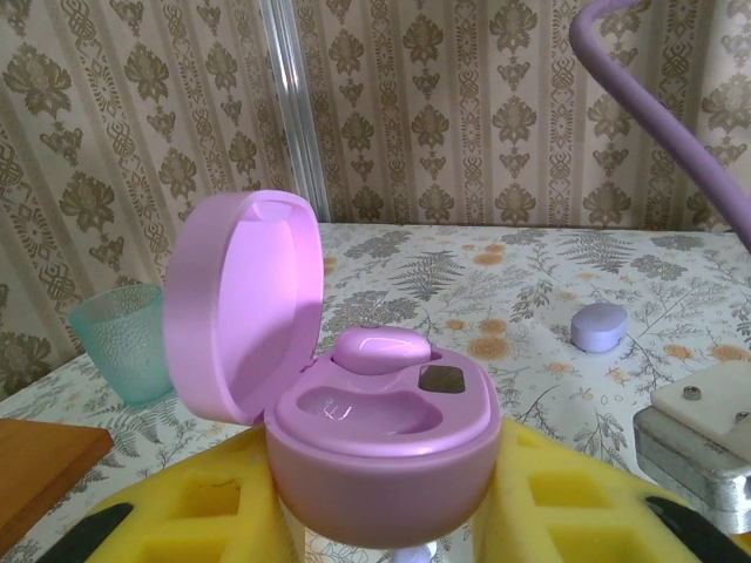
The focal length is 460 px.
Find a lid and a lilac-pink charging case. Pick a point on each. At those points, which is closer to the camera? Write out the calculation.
Lid: at (243, 286), depth ≈ 9.1 cm
Lilac-pink charging case: at (381, 460), depth ≈ 6.0 cm
Depths: 6.0 < 9.1
Closer: lilac-pink charging case
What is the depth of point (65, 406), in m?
0.442
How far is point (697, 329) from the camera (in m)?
0.423
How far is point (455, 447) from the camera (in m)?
0.064
